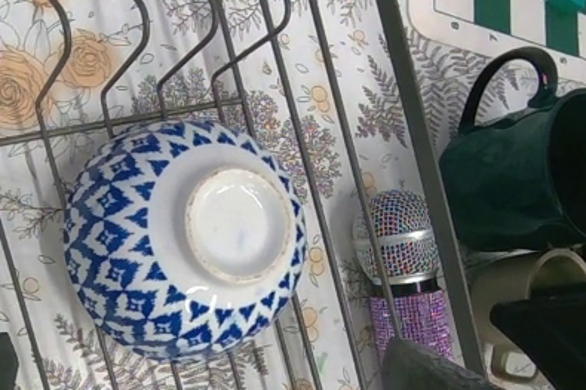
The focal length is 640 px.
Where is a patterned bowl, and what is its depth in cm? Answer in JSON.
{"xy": [183, 223], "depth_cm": 25.3}
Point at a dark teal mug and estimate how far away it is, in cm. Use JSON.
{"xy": [542, 168], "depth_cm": 33.7}
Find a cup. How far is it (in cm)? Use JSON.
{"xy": [515, 275], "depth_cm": 38.3}
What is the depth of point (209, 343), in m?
0.274
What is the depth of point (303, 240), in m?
0.291
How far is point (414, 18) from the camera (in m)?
0.416
